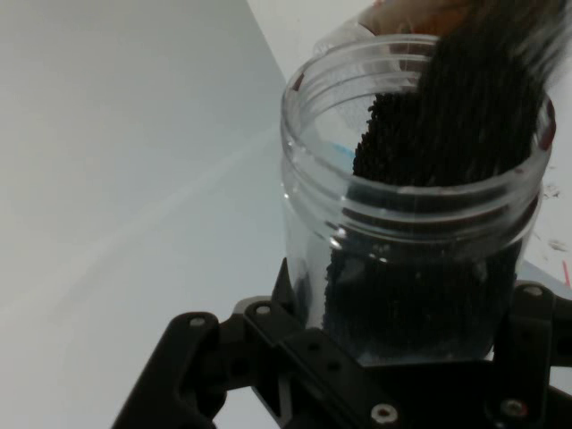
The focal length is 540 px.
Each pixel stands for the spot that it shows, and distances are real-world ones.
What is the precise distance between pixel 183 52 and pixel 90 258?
0.357 m

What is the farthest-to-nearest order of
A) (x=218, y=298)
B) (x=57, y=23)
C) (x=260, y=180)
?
(x=260, y=180) → (x=218, y=298) → (x=57, y=23)

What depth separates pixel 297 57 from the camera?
690 mm

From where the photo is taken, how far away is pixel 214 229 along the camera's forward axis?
0.947m

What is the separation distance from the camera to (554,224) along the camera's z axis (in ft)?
1.382

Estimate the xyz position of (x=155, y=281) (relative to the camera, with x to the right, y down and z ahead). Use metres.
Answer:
(-0.211, 0.110, 0.875)

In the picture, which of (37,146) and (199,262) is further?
(199,262)

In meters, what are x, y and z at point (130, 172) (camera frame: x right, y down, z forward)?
(-0.257, -0.067, 0.888)

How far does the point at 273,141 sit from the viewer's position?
3.598ft

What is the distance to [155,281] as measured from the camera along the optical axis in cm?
87.5

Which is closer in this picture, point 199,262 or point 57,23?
point 57,23

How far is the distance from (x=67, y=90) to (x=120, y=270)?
0.299 meters

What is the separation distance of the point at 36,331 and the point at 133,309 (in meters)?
0.144

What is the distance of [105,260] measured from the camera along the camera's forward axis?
86.6 centimetres

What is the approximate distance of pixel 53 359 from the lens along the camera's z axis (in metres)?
0.792

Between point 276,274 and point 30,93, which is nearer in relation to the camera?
point 30,93

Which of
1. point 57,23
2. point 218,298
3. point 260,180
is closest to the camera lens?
point 57,23

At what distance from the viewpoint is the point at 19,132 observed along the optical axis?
0.733m

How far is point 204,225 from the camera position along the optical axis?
95.6 centimetres

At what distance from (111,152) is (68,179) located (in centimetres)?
7.7

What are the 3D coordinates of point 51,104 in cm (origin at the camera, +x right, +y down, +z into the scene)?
(-32.2, -15.0, 74.6)

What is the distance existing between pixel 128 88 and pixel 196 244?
278mm

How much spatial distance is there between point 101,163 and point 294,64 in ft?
1.129
